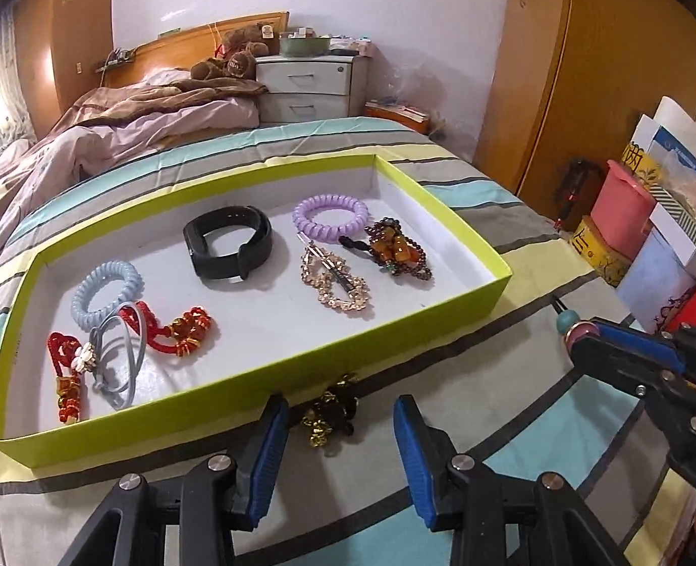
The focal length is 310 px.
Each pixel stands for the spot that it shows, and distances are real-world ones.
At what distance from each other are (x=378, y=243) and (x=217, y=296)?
93mm

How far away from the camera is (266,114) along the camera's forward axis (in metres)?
1.164

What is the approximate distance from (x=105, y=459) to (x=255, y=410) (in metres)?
0.079

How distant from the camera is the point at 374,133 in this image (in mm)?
379

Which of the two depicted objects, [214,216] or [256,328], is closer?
[256,328]

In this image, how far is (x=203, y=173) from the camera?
0.279 metres

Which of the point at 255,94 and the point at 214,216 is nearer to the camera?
the point at 214,216

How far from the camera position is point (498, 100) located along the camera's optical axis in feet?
3.535

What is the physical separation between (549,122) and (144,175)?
3.088 feet

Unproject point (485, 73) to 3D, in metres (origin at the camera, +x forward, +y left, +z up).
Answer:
(1.204, -0.687, 1.091)

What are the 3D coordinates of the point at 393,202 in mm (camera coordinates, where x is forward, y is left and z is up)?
(231, -35, 62)

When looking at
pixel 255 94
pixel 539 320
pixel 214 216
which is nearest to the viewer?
pixel 539 320

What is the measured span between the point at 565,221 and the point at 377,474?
39.62 inches

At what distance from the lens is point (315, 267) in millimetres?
176

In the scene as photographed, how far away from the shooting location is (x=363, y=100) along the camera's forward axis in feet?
4.297

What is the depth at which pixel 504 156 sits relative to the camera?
959 millimetres

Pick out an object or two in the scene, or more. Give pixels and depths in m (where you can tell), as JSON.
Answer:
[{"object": "lime-green tray", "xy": [448, 298]}, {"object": "gold-and-black bead ornament", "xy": [329, 416], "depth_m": 0.111}, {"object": "striped bedspread", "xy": [53, 517]}]

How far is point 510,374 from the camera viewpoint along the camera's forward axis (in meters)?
0.139
